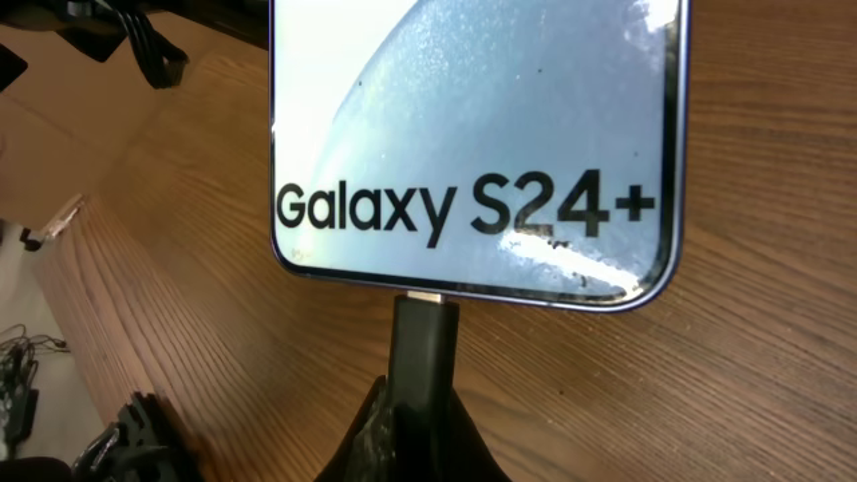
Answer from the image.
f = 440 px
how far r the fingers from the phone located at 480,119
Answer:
2.4 inches.
